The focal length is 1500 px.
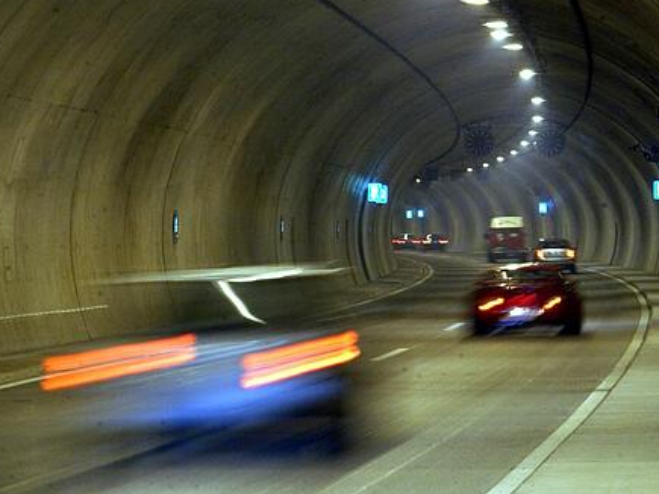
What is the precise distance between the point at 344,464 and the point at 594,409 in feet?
14.5

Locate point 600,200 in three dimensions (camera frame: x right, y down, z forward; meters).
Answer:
(13.11, -2.24, 73.40)

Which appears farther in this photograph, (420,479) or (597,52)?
(597,52)

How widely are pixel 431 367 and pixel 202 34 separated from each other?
7.23 m

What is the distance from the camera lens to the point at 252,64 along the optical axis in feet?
96.9

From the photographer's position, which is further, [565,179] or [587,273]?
[565,179]

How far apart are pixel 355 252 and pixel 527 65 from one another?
19042 mm

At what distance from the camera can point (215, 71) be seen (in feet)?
93.3

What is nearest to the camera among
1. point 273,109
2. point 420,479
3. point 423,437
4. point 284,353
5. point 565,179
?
point 420,479

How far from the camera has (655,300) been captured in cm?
4031

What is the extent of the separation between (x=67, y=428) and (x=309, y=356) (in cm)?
488

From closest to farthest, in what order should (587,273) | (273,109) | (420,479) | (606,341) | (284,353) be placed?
1. (420,479)
2. (284,353)
3. (606,341)
4. (273,109)
5. (587,273)

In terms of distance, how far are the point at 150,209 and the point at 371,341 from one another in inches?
216

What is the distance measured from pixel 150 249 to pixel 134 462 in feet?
57.5

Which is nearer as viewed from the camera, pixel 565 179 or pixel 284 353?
pixel 284 353

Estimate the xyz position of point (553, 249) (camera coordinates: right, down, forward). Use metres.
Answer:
(9.38, 0.09, 63.43)

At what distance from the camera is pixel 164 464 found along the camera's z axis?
43.2 feet

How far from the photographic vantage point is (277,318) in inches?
729

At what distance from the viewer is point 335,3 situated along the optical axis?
27209 millimetres

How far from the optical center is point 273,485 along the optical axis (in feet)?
39.4

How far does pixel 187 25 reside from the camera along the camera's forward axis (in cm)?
2466

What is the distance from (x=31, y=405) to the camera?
17490 mm

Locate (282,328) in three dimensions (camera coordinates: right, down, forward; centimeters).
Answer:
(-58, 100, 1858)
